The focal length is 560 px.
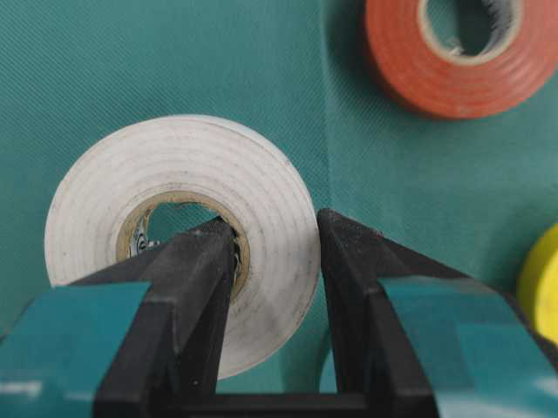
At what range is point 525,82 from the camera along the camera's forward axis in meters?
0.210

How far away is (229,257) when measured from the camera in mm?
136

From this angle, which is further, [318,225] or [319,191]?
[319,191]

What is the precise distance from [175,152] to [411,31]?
4.64 inches

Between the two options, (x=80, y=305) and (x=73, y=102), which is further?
(x=73, y=102)

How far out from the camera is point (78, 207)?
0.446 ft

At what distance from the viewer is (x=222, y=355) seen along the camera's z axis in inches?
5.65

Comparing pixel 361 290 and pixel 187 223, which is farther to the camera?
pixel 187 223

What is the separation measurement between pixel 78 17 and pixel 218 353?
0.160 m

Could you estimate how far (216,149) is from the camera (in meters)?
0.136

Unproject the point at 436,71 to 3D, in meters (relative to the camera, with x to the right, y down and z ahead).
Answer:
(0.063, -0.050, 0.210)

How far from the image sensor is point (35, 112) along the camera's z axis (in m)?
0.227

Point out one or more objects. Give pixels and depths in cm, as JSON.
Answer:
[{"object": "fine-woven matt green cloth", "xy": [174, 70], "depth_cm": 22.7}, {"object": "red roll", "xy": [453, 83], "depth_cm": 21.0}, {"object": "white tape roll", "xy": [193, 155], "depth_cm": 13.6}]

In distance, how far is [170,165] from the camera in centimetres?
13.6

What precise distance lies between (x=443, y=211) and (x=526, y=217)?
3.5 cm

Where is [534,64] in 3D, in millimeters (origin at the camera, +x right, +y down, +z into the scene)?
(100, -53, 210)

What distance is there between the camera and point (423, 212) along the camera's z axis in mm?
232
